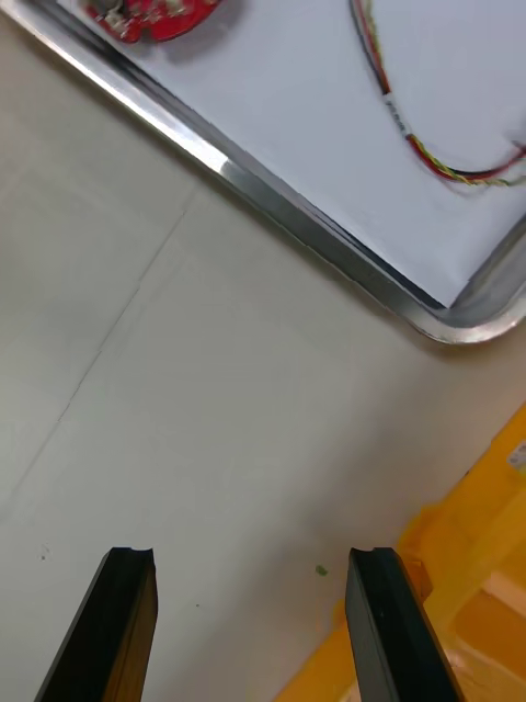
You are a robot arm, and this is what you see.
Prompt: The point at 67,106 vs the point at 467,649: is the first one nearer the camera? True or false?
Response: False.

Prompt: what is distance between the point at 462,394 and the point at 67,106
Response: Around 28.3 centimeters, point to point.

Prompt: The point at 282,498 further away than the point at 185,26? True or false?
Response: True.

Prompt: I want to know how far the point at 190,370 is from the camera.
Response: Roughly 25.8 centimeters from the viewpoint.

Prompt: I need the actual distance from the point at 185,26 to the point at 282,498, not the on-screen one.
Response: approx 26.5 centimeters

